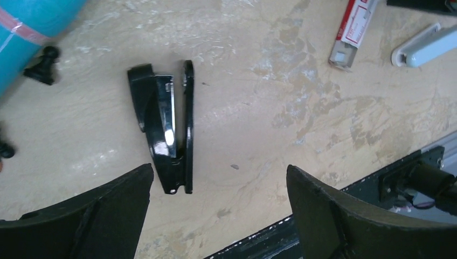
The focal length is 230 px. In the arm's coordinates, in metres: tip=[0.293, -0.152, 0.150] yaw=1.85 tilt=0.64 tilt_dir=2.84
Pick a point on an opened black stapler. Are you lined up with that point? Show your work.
Opened black stapler: at (164, 134)
Where the gripper would land, going straight down: (183, 123)
Offset right in the picture ~ -0.021 m
Offset up in the picture ~ -0.011 m
Picture right, in the arm's axes = (cos(yaw), sin(yaw)) = (cos(1.85), sin(1.85)) = (-0.276, 0.961)
Picture up, in the arm's axes = (-sin(yaw), cos(yaw)) = (-0.961, -0.276)
Move = offset right * picture right + offset up * picture up = -0.021 * (-0.276, 0.961) + (-0.011) * (-0.961, -0.276) = (0.016, -0.017) m
Goal = tip + move = (0.293, -0.152) + (0.016, -0.017) = (0.309, -0.169) m
Distance to move = sqrt(0.016**2 + (-0.017)**2) = 0.023 m
Lined up (within 0.02 m)? 0.023 >= 0.02, so no
